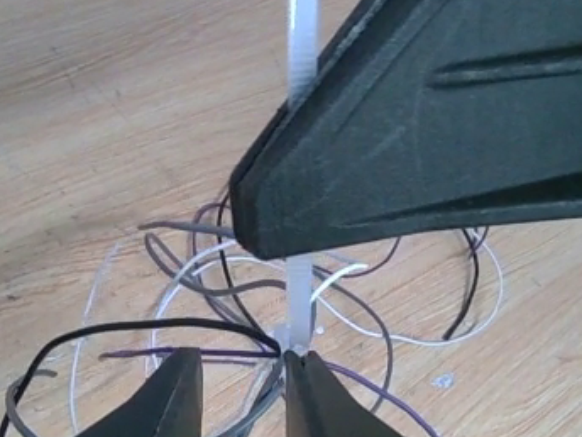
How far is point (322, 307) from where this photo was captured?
402mm

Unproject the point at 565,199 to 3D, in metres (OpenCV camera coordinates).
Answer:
(0.044, -0.003, 0.110)

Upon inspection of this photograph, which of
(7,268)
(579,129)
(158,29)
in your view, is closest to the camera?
(579,129)

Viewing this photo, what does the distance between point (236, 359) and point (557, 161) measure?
10.86 inches

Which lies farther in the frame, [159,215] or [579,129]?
[159,215]

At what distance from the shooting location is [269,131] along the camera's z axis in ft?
0.349

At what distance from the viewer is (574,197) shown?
110mm

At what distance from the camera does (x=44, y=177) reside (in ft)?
1.230

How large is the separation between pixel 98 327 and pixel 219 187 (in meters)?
0.121

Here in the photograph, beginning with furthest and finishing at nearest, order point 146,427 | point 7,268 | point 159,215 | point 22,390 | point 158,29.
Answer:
1. point 158,29
2. point 159,215
3. point 7,268
4. point 22,390
5. point 146,427

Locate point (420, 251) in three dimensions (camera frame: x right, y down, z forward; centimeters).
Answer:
(8.6, 2.3, 45.1)

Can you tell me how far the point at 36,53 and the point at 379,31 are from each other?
36.5 cm

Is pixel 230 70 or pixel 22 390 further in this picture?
pixel 230 70

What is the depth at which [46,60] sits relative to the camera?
1.358 feet

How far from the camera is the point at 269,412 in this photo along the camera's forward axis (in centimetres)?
35.7

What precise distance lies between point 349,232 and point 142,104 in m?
0.344

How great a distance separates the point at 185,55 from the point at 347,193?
378 millimetres

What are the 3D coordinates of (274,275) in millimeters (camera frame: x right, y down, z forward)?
(-10, 35, 401)

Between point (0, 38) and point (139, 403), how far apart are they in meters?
0.372

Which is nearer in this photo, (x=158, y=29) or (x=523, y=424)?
(x=523, y=424)

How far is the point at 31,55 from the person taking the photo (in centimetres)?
41.2

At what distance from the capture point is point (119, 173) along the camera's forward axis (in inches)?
15.53

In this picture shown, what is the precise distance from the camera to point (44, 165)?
379 mm
